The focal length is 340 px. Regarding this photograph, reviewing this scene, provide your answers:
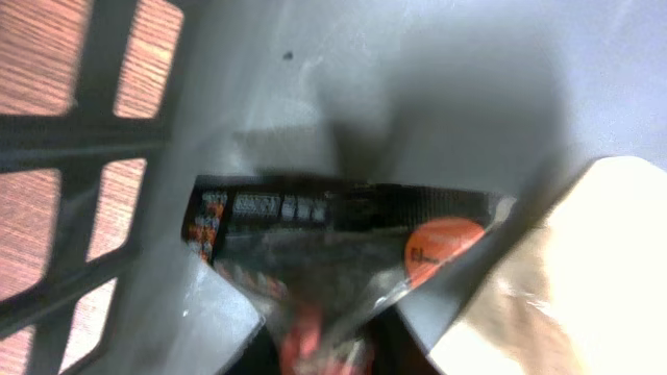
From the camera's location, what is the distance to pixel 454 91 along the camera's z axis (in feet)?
0.305

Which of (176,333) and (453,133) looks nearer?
(453,133)

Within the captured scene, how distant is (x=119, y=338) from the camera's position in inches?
4.20

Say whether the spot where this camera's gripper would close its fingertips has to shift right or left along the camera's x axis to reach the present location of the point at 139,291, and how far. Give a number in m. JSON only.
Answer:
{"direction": "left", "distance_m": 0.060}

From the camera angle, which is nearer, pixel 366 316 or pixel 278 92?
pixel 366 316

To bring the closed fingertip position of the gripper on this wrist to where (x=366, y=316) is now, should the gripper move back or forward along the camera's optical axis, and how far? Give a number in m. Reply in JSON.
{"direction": "back", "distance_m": 0.022}

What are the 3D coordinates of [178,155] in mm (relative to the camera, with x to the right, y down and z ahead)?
(-43, -9, 94)

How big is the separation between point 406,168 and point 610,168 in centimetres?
5.2

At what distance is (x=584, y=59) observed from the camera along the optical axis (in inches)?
3.47

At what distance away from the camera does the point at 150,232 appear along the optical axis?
10.0 centimetres

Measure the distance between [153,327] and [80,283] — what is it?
3.8 cm

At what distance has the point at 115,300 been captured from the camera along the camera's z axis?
9.9 centimetres

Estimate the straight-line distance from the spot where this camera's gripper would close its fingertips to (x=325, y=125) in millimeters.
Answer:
52

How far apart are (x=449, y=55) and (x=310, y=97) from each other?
0.131 ft

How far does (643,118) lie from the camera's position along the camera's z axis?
8.9 centimetres

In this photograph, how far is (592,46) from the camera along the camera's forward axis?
8.7 centimetres

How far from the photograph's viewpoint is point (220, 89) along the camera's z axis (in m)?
0.094

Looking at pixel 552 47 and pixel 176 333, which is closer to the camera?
pixel 552 47

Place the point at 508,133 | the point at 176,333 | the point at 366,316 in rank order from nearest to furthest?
the point at 366,316 < the point at 508,133 < the point at 176,333

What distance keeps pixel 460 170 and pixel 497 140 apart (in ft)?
0.043

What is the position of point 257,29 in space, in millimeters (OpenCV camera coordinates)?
(-21, -43, 92)

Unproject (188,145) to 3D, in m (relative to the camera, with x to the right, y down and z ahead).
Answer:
(-0.041, -0.012, 0.094)

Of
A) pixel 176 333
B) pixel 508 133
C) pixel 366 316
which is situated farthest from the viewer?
pixel 176 333

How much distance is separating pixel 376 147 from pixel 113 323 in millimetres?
96

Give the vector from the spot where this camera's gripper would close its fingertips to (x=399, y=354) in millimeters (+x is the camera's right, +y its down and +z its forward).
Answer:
(13, -4, -35)

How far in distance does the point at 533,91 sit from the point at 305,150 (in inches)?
2.54

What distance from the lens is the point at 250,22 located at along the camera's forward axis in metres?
0.091
